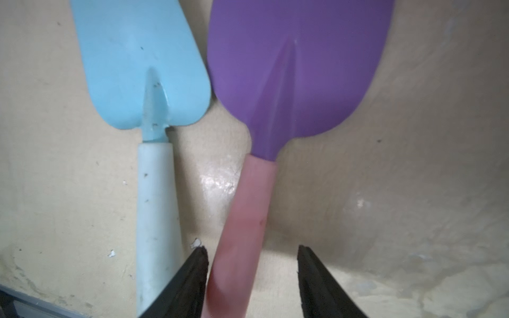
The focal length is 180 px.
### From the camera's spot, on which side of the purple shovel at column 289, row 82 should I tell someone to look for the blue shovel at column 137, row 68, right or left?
Left.

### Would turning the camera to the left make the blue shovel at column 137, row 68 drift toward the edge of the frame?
No.

